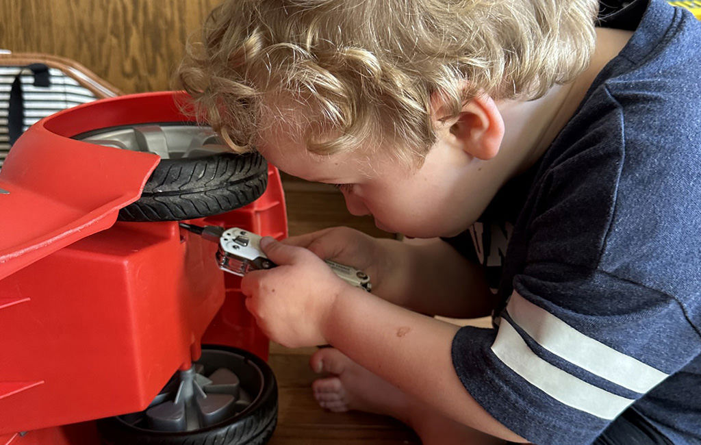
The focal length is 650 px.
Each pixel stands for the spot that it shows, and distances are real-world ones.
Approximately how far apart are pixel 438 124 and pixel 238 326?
17.0 inches

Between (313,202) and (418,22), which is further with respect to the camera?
(313,202)

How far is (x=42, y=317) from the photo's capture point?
0.57 m

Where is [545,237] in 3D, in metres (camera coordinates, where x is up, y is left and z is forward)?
(-0.01, -0.18, 0.60)

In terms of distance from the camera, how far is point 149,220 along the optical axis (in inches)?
23.1

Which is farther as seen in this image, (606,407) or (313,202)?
(313,202)

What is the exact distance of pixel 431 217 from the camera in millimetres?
707

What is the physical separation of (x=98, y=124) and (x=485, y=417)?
1.79 feet

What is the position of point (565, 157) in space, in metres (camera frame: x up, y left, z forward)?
(0.06, -0.20, 0.61)

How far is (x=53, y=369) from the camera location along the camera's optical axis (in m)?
0.60

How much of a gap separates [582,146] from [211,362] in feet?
1.65

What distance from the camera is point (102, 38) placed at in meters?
1.18

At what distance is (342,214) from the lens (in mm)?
1570

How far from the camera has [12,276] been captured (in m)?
0.56

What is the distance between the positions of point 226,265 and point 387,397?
301 mm

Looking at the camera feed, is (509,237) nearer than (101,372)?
No

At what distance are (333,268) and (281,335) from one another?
0.09 m

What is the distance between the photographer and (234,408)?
757mm

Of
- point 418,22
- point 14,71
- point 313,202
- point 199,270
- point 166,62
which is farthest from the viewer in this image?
point 313,202

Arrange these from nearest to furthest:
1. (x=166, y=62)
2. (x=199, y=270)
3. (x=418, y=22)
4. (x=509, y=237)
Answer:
(x=418, y=22) → (x=199, y=270) → (x=509, y=237) → (x=166, y=62)

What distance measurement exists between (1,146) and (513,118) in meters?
0.85

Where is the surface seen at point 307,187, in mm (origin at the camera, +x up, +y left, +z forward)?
(92, 111, 1697)

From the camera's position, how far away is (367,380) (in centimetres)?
86
